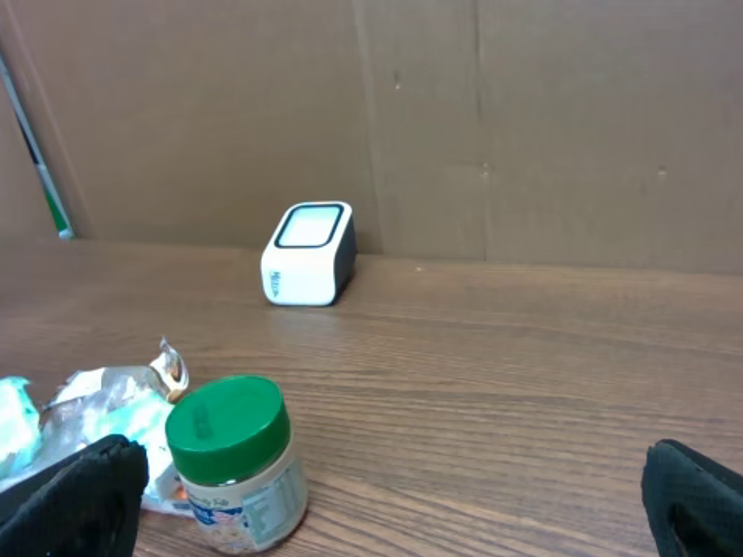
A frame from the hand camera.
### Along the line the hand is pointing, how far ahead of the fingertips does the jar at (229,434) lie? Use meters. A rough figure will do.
about 0.13 m

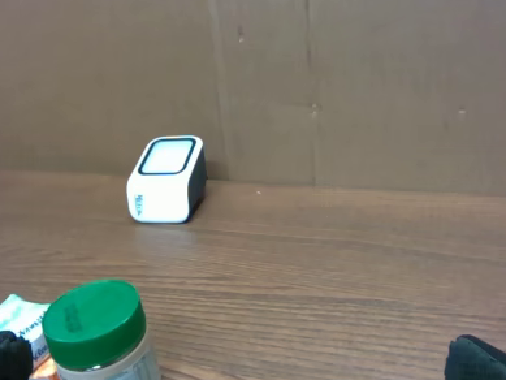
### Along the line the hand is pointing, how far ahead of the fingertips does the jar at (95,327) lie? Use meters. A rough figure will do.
about 0.14 m

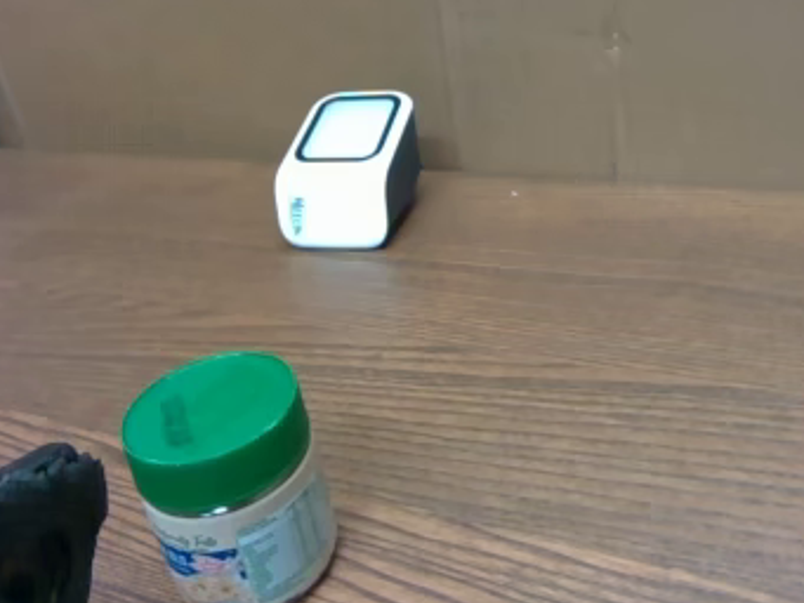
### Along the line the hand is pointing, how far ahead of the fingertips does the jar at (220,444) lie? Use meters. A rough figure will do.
about 0.13 m

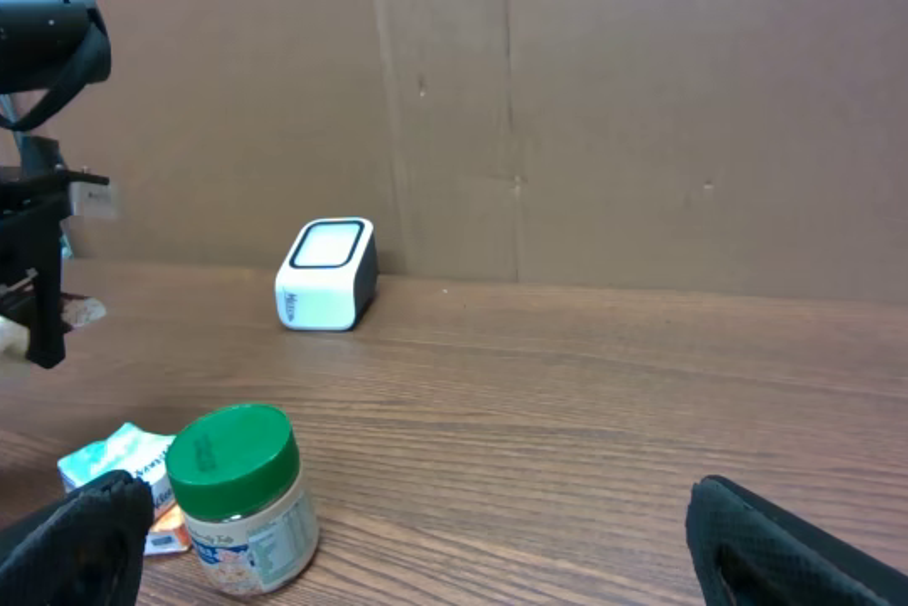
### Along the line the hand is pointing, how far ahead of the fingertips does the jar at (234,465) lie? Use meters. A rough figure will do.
about 0.14 m

